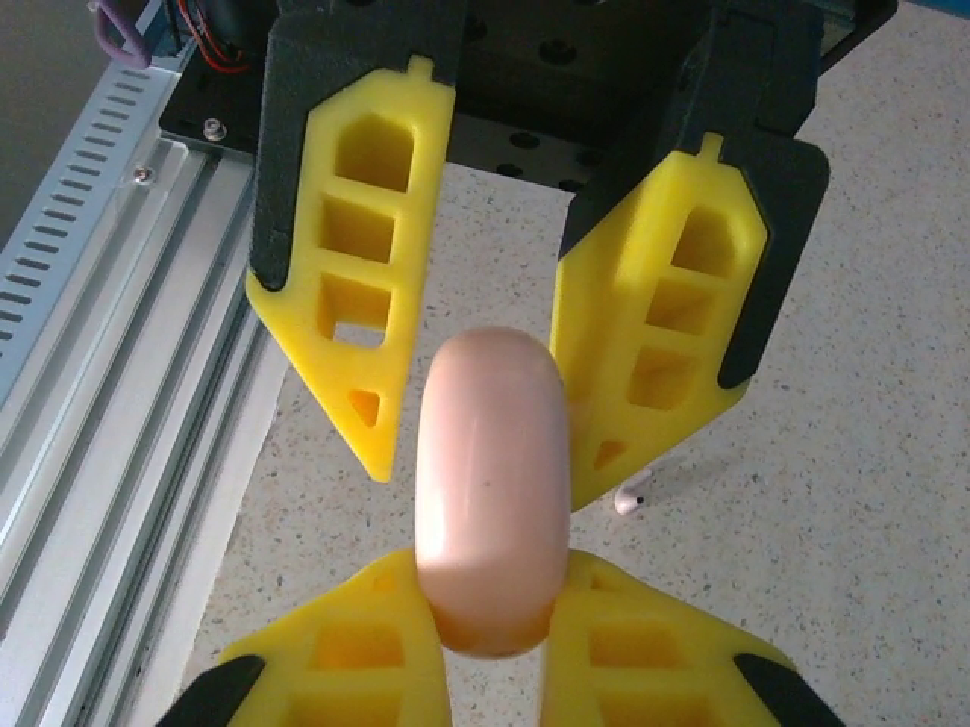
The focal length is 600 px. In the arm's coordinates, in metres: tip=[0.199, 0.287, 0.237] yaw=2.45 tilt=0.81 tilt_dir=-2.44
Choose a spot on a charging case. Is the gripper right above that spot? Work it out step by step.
Charging case: at (493, 453)
Spot straight below the gripper: (496, 589)
Gap right in the image: about -0.006 m
Gap up in the image: about 0.016 m
Image right, in the arm's axes = (cos(yaw), sin(yaw)) = (cos(2.45), sin(2.45)) = (-0.770, 0.638)
Image up, in the arm's axes = (-sin(yaw), cos(yaw)) = (-0.638, -0.770)
Move = gap right * image right + gap up * image up = -0.006 * (-0.770, 0.638) + 0.016 * (-0.638, -0.770) = (-0.006, -0.016) m
New position = tip + move = (0.199, 0.287) + (-0.006, -0.016) = (0.193, 0.271) m
Distance to move = sqrt((-0.006)^2 + (-0.016)^2) = 0.017 m
Lined up (within 0.02 m)? 0.017 < 0.02, so yes
